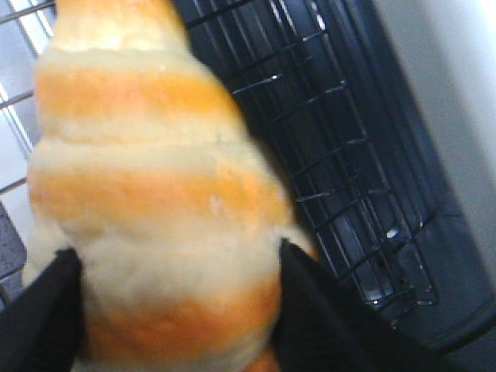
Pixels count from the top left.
1. Q: fingertip offset to the bread near (151, 178) in gripper frame?
a. left by 1 cm, then down by 3 cm, then back by 1 cm
b. left by 1 cm, then up by 3 cm, then back by 1 cm
b
